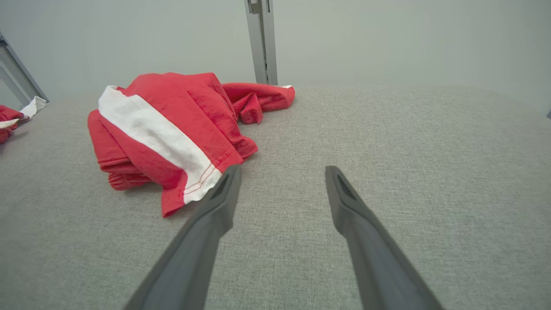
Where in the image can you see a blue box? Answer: This image doesn't seem to have a blue box in it.
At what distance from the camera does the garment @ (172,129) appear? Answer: 19.2 centimeters
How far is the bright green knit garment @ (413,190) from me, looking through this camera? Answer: I can't see the bright green knit garment here.
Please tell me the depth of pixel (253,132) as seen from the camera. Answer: 28.3 centimeters
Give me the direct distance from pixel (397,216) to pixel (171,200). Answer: 19.7 centimeters
